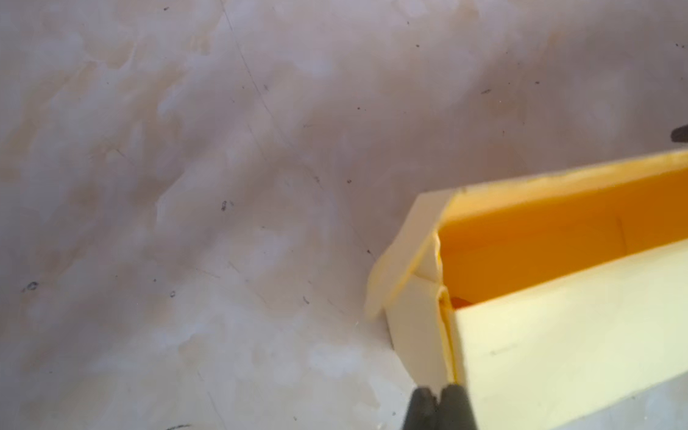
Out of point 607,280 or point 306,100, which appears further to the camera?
point 306,100

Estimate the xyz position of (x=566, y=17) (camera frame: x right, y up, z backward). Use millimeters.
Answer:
(139, 116, -228)

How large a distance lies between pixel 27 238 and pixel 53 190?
20 mm

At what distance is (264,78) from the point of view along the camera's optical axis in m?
0.217

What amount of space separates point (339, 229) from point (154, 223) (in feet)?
0.267

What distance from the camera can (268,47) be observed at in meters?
0.218

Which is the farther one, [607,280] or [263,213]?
[263,213]

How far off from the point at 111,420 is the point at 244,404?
5.1cm

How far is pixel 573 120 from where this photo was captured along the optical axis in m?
0.224

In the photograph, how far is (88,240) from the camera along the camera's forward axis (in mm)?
209

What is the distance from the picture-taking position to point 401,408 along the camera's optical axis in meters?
0.209

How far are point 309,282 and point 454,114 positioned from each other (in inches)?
4.44

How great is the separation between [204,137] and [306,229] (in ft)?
0.206

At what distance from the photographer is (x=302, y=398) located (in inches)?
8.19

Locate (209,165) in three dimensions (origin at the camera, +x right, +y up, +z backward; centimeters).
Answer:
(-6.0, 2.3, -21.3)

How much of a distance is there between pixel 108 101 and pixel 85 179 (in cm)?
3.4

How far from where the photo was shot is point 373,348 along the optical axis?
0.210 metres

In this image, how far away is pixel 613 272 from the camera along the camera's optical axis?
110 mm

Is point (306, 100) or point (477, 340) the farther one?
point (306, 100)

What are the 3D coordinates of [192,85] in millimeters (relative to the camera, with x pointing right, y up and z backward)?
(-70, 59, -215)

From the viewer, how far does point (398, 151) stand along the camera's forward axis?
21.8cm
